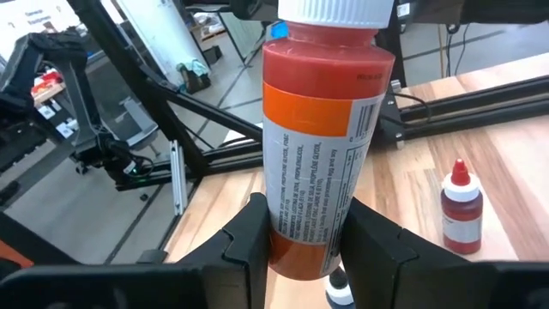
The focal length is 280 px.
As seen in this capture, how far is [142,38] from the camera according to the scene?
12.274 feet

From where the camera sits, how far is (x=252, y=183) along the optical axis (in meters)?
0.539

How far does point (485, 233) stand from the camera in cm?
30.4

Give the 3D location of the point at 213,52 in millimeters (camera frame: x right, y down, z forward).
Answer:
(-1067, -1769, 4745)

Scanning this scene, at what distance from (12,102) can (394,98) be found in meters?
0.731

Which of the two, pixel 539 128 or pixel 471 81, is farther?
pixel 471 81

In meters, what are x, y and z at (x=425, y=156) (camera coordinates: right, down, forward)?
(0.231, 0.001, 0.424)

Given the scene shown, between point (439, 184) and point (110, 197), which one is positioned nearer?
point (439, 184)

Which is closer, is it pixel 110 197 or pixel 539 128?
pixel 539 128

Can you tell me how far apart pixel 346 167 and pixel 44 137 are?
4189 millimetres

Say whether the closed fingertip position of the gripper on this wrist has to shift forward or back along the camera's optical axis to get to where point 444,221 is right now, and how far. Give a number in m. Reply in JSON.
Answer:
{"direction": "forward", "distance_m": 0.177}

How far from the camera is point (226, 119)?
1.690 ft

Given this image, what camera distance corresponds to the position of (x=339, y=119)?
64 millimetres

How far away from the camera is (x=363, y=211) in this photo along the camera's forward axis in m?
0.087

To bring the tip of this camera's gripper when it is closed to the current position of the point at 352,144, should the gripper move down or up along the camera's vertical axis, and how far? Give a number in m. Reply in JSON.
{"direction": "up", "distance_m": 0.021}

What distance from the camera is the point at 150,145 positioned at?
92.52 inches

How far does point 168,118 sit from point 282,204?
1.685 ft

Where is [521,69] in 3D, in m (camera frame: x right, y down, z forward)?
(0.442, -0.154, 0.490)

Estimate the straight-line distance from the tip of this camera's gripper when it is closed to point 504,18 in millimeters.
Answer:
128

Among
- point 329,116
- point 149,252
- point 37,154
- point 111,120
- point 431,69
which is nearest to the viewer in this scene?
point 329,116

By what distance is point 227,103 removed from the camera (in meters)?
3.390

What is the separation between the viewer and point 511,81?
1.563 feet

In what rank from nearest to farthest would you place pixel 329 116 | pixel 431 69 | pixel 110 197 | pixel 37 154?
pixel 329 116 → pixel 431 69 → pixel 110 197 → pixel 37 154

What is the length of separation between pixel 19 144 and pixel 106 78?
6.947ft

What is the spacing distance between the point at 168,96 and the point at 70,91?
298mm

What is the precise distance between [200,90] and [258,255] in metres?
4.408

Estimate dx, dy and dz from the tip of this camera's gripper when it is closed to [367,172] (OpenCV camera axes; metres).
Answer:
(0.138, 0.008, 0.336)
